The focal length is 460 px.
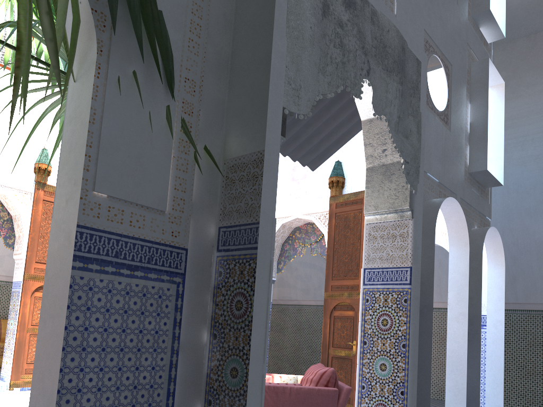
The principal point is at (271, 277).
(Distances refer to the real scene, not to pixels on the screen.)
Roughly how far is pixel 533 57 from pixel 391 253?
580 centimetres

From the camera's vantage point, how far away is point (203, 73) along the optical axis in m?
1.69

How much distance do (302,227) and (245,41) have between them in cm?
441

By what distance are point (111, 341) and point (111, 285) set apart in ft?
0.55

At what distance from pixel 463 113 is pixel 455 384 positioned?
2179 millimetres

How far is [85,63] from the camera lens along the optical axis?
126 centimetres

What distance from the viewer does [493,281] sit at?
13.7 feet

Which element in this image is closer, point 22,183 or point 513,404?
point 22,183

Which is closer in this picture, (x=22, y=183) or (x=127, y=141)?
(x=127, y=141)

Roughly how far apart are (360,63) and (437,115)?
1667 millimetres

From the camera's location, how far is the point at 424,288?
293 centimetres

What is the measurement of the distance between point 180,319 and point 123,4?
1011mm

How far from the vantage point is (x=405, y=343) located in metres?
2.32

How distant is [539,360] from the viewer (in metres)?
5.93

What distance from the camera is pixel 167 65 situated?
1483 millimetres

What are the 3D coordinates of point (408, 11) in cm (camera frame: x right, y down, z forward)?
(89, -173, 303)

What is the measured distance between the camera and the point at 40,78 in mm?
5778

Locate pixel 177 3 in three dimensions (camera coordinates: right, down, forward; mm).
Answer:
(-322, -942, 1599)

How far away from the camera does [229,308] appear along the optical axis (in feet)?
5.37

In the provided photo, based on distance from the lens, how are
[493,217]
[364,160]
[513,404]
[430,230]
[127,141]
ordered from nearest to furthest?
[127,141], [430,230], [364,160], [513,404], [493,217]

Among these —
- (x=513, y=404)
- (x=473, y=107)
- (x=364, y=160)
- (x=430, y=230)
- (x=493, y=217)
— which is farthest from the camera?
(x=493, y=217)

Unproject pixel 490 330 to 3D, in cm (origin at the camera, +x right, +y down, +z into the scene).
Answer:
(195, 48, 415)

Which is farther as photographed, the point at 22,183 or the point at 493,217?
the point at 493,217
